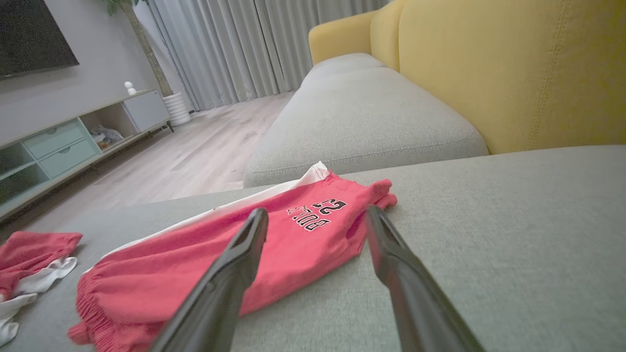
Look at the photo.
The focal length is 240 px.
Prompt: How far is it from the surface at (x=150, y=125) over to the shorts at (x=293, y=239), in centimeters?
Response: 287.6 centimeters or so.

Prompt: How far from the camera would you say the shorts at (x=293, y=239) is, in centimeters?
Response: Depth: 23.7 centimeters.

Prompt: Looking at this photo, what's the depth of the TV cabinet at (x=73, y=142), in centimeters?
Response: It's roughly 174.9 centimeters from the lens.

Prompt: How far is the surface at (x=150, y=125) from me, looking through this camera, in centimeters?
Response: Close to 245.3 centimeters.

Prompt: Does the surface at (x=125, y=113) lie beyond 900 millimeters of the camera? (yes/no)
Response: Yes

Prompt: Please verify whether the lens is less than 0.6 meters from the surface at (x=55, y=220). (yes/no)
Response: No

